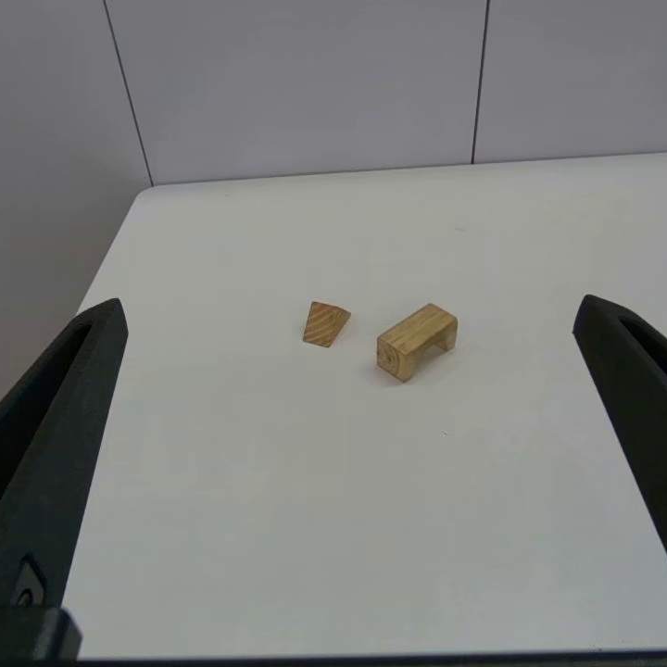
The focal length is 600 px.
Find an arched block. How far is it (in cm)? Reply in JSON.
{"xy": [417, 341], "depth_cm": 44.4}
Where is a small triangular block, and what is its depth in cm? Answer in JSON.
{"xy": [324, 325], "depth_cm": 49.3}
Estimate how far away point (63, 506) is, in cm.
8.6
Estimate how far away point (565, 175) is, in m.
0.693
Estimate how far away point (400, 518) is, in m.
0.367
